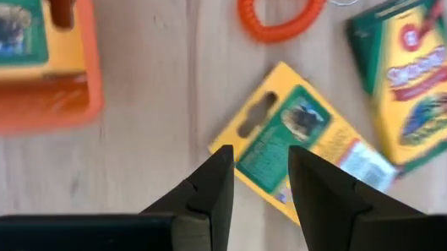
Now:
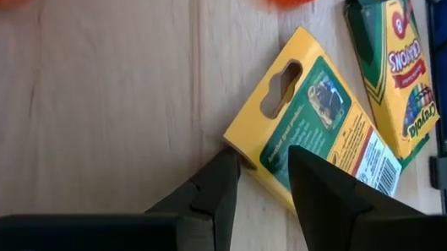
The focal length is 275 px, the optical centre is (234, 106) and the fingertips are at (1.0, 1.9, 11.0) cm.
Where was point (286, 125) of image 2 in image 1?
[259, 142]
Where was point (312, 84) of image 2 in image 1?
[286, 109]
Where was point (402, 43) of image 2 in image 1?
[413, 55]
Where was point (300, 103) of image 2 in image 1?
[273, 125]
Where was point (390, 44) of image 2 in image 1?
[392, 60]
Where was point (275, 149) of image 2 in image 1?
[249, 160]
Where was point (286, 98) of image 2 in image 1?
[259, 122]
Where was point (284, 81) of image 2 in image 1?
[263, 107]
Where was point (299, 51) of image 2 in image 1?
[276, 84]
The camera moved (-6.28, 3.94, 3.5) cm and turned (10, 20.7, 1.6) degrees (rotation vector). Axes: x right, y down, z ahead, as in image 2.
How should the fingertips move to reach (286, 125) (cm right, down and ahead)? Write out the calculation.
In image 1: (259, 142)
Lens distortion: small
With the camera's turn undone = (259, 142) rotated by (-10, -20.7, -1.6) degrees = (158, 196)
Shift in x = 158 - 286 = -128 px
Pixels from centre = 158 - 234 = -76 px
Depth = (focal length * move right - pixels from centre * move ahead) / shift = (275 * (-6.28) - (-76) * 3.5) / (-128) = (-1727 - (-266)) / (-128) = -1461 / (-128) = 11.4 cm
Right of the camera = (x - centre x) * depth / focal length = (286 - 234) * 11.4 / 275 = 2.2 cm
Down from the camera = (y - centre y) * depth / focal length = (125 - 106) * 11.4 / 275 = 0.8 cm
From the fingertips = (right, down, depth) - fingertips = (2.2, 0.8, 11.4) - (1.0, 1.9, 11.0) = (1.2, -1.1, 0.4) cm
If I closed now, would that point be between the fingertips? maybe
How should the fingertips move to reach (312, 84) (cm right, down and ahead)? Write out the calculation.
In image 1: (286, 109)
Lens distortion: small
With the camera's turn undone = (286, 109) rotated by (-10, -20.7, -1.6) degrees = (186, 158)
Shift in x = 186 - 312 = -126 px
Pixels from centre = 186 - 234 = -48 px
Depth = (focal length * move right - pixels from centre * move ahead) / shift = (275 * (-6.28) - (-48) * 3.5) / (-126) = (-1727 - (-168)) / (-126) = -1559 / (-126) = 12.4 cm
Right of the camera = (x - centre x) * depth / focal length = (312 - 234) * 12.4 / 275 = 3.5 cm
Down from the camera = (y - centre y) * depth / focal length = (84 - 106) * 12.4 / 275 = -1.0 cm
From the fingertips = (right, down, depth) - fingertips = (3.5, -1.0, 12.4) - (1.0, 1.9, 11.0) = (2.5, -2.9, 1.4) cm
If I closed now, would that point be between the fingertips? no
